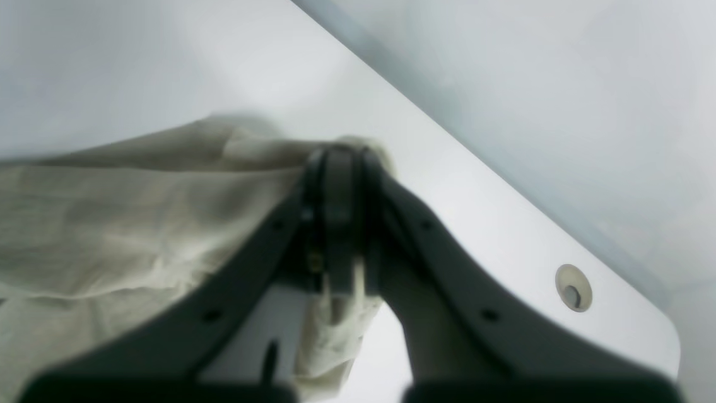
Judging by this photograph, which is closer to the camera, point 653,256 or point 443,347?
point 443,347

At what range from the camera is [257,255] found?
7.6 centimetres

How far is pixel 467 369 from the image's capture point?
0.194 feet

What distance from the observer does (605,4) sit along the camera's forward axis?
1.402ft

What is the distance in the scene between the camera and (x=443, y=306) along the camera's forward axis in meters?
0.07

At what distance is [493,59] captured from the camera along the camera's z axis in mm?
553

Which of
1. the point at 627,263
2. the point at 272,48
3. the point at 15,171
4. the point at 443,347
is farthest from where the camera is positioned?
the point at 627,263

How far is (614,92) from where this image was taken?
494 millimetres

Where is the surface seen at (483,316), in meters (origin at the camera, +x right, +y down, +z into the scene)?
(0.022, 0.020, 0.061)

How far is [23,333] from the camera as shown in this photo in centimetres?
25.3

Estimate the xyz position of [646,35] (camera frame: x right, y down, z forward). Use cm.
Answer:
(36.3, -21.0, 42.8)

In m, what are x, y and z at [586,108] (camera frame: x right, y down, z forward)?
(0.351, -0.143, 0.530)

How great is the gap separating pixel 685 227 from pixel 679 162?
13.7 centimetres

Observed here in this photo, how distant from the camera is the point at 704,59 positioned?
16.35 inches

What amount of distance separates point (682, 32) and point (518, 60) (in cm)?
18.9

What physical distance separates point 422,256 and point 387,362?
35.9 centimetres

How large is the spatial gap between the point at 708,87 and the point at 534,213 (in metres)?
0.27

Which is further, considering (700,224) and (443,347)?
(700,224)

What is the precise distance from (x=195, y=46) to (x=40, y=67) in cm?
16.6

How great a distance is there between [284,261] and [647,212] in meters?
0.73

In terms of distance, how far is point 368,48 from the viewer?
0.66 meters

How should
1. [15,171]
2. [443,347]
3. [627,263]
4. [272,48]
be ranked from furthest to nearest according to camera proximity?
[627,263]
[272,48]
[15,171]
[443,347]
